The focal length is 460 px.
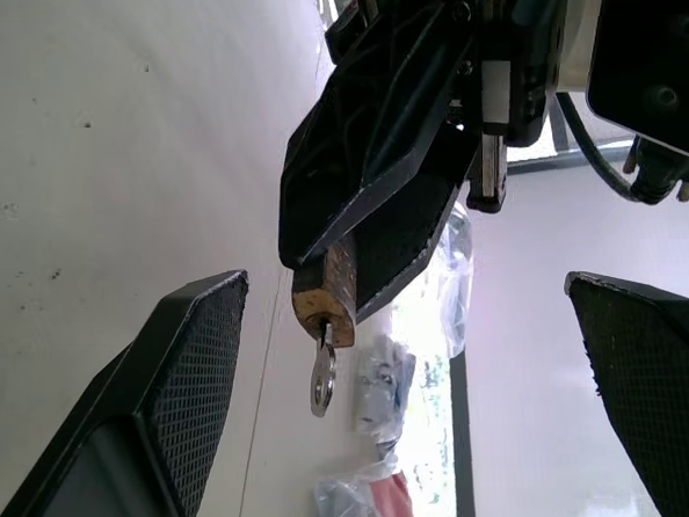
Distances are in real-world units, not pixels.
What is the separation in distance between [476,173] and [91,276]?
0.148 metres

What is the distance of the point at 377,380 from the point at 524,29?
41.6 cm

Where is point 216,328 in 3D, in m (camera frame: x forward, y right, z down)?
(0.081, -0.023, 0.013)

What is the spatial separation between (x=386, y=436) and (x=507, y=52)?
422 millimetres

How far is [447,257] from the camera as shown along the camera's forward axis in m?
0.629

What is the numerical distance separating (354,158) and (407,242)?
0.034 meters

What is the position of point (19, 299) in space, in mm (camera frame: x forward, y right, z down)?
(148, -109, 14)

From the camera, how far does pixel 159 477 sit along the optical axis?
5.9cm

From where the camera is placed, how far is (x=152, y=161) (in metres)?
0.220

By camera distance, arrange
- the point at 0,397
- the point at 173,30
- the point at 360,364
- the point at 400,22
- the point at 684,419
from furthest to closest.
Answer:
the point at 360,364
the point at 173,30
the point at 0,397
the point at 400,22
the point at 684,419

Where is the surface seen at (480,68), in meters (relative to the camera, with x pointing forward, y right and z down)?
(0.109, 0.032, -0.045)

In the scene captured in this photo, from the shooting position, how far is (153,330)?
0.068 metres

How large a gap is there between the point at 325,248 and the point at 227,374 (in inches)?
1.21

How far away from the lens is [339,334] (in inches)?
3.63

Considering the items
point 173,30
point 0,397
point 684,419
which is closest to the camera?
point 684,419

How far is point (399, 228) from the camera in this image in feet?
0.369

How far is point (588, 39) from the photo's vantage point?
0.108 meters

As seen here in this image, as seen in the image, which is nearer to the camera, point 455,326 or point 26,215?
point 26,215

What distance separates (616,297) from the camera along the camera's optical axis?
0.081 m

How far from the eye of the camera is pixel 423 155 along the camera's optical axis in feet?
0.296

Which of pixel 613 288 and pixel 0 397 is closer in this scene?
pixel 613 288

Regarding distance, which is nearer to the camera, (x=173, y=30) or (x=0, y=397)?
(x=0, y=397)

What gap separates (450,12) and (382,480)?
15.07 inches
